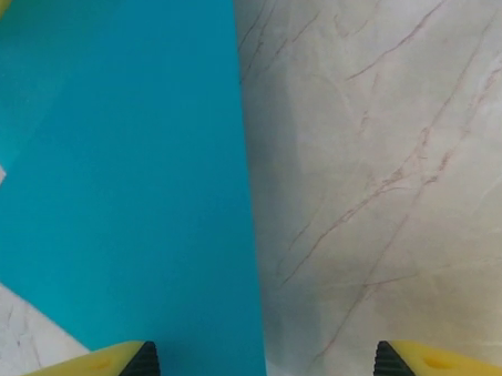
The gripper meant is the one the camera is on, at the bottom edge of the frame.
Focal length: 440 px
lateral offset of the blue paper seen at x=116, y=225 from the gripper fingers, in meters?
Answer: left 0.042 m
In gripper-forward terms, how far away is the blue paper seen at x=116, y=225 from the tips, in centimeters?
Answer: 4.1 cm
